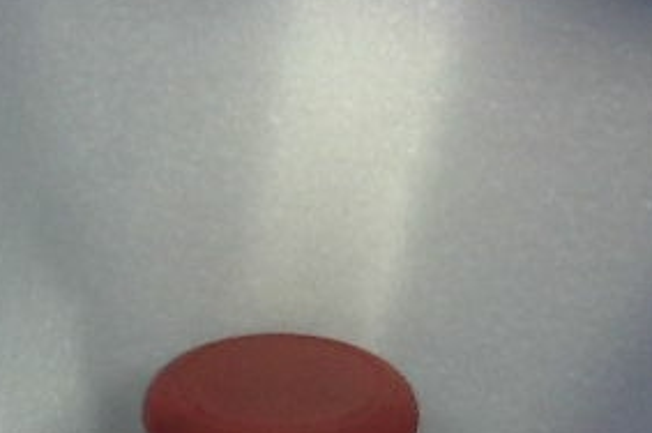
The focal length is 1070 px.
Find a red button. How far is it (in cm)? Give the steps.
Pixel: (284, 418)
Endpoints: (143, 416), (415, 416)
Apparent span = 415 - 143 = 272 px
Real span ≈ 4.1 cm
Distance = focal length * real span / apparent span = 1070 * 4.1 / 272 = 16.1 cm
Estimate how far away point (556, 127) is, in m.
0.163
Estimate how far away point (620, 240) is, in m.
0.167
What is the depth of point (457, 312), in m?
0.171
